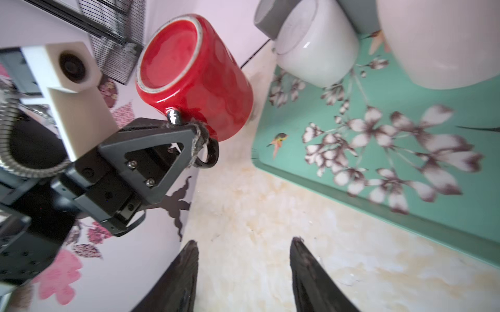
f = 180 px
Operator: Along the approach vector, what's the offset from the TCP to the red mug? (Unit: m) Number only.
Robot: 0.087
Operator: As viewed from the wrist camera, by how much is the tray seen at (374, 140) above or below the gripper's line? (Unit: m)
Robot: up: 0.008
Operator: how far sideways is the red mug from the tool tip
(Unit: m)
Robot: left: 0.044
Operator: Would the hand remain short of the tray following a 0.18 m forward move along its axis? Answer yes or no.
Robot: No.
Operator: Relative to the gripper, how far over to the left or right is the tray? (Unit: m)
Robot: right: 0.148
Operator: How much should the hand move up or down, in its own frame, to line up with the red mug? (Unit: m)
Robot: up: 0.073
